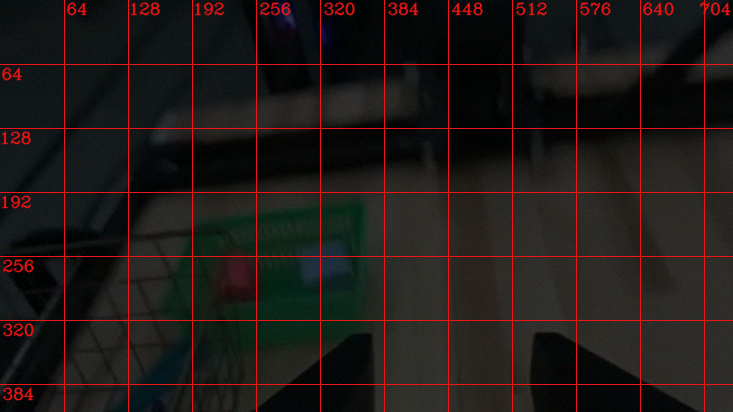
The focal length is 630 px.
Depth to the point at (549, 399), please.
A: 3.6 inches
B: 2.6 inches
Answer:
A
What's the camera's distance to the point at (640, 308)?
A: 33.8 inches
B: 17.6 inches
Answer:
B
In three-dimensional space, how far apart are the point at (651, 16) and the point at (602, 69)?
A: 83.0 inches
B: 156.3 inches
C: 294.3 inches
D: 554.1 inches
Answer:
A
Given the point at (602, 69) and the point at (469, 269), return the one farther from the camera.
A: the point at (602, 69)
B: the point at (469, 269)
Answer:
A
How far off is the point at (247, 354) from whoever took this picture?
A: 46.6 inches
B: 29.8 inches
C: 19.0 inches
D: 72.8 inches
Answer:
C
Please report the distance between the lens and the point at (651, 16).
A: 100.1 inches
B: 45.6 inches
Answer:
A
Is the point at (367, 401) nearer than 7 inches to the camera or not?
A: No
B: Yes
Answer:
B
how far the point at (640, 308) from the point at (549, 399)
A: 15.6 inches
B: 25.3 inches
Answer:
A
